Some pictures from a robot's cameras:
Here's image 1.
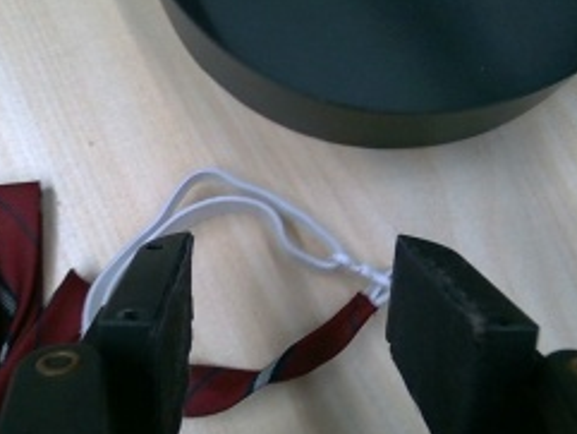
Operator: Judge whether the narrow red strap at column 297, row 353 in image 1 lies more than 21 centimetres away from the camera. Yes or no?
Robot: no
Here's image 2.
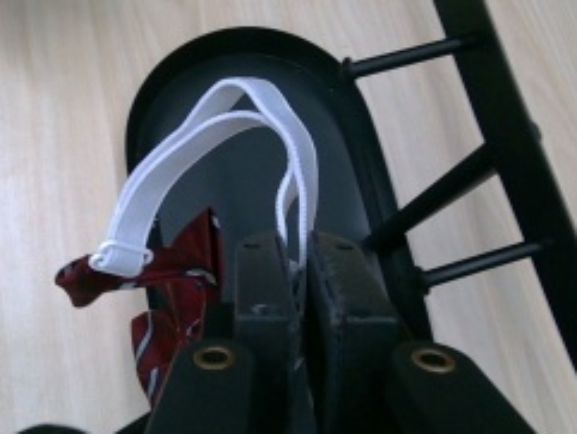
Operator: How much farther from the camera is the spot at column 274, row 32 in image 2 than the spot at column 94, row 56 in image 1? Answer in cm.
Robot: 17.8 centimetres
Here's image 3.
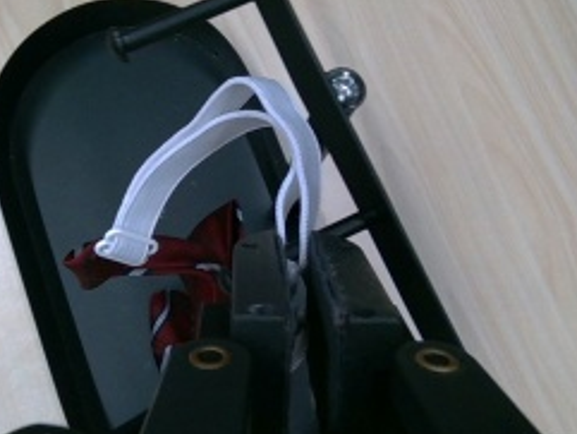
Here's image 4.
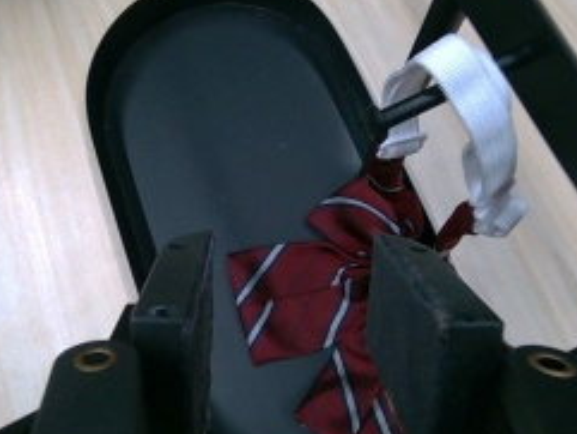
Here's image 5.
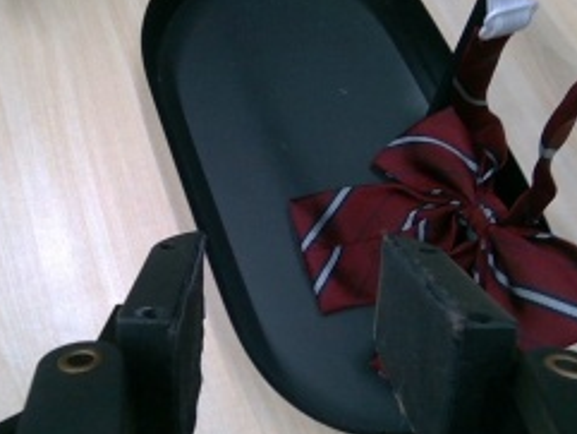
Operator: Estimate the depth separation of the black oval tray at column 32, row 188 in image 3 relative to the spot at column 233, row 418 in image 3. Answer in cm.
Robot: 23.9 centimetres
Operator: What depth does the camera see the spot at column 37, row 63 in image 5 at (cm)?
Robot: 32.4 centimetres
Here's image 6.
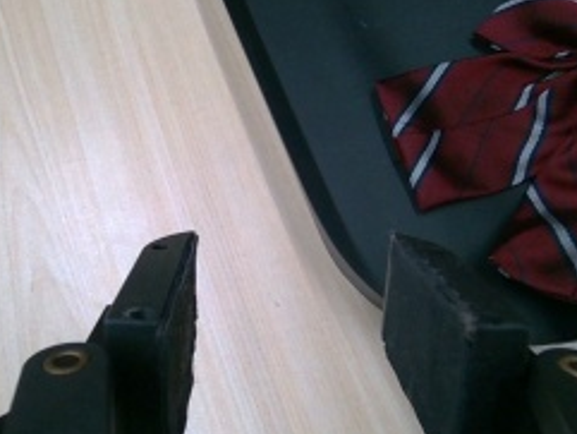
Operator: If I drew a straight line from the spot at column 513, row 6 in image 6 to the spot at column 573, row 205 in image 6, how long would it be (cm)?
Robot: 9.3 centimetres
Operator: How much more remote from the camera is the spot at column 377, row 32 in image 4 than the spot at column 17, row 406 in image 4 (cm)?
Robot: 7.5 centimetres
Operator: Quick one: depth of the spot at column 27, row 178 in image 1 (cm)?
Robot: 15.5 centimetres
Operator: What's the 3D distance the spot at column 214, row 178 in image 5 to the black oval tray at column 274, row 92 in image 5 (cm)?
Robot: 6.4 centimetres
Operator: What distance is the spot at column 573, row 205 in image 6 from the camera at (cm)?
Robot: 21.4 centimetres
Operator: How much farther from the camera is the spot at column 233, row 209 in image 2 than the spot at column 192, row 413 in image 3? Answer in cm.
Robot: 27.7 centimetres
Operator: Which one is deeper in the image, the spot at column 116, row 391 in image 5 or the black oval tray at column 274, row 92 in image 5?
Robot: the black oval tray at column 274, row 92 in image 5
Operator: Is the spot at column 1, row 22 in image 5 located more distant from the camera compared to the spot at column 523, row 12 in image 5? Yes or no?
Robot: yes
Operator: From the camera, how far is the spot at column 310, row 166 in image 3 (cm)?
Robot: 10.8 centimetres
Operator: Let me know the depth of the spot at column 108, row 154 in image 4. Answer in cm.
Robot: 31.3 centimetres
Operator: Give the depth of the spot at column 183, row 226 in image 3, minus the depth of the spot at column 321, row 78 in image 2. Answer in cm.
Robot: -5.7 centimetres
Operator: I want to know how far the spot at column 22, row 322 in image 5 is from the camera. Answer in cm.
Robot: 27.1 centimetres
